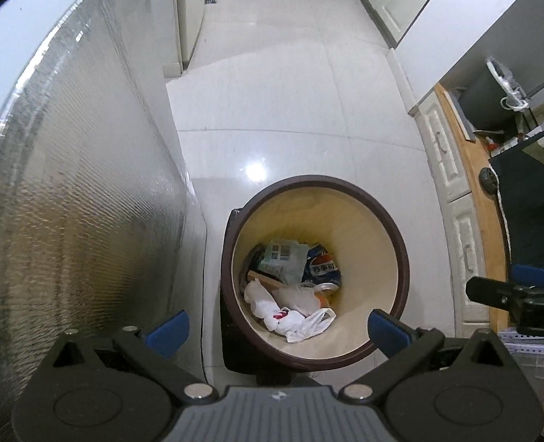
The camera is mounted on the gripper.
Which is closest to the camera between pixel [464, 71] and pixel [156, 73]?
pixel [156, 73]
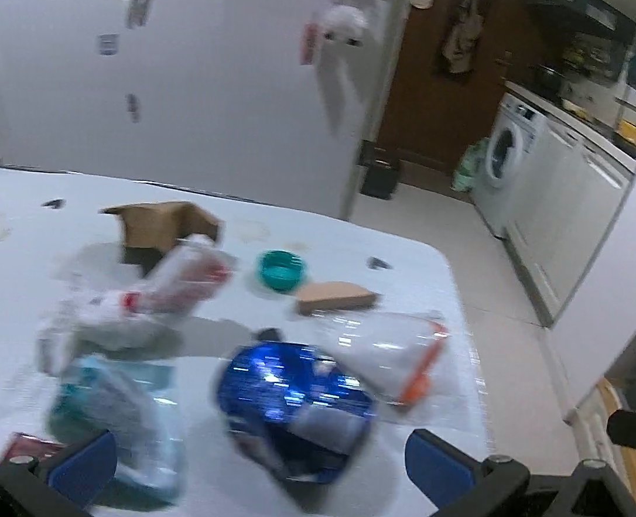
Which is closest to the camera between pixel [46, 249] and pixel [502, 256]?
pixel [46, 249]
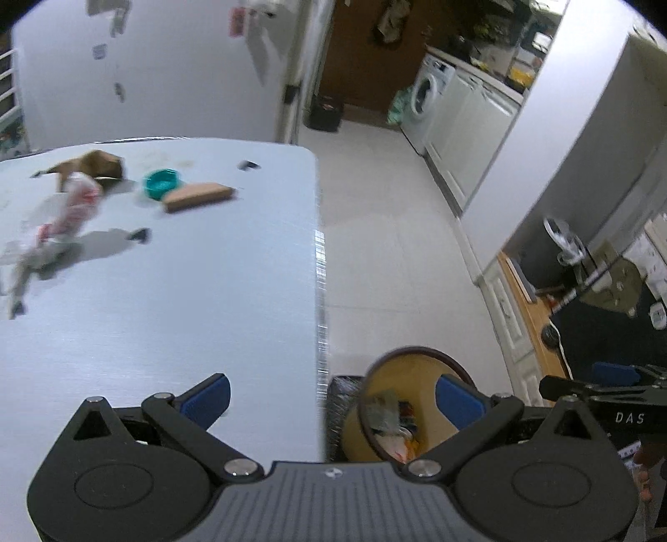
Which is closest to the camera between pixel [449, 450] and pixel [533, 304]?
pixel [449, 450]
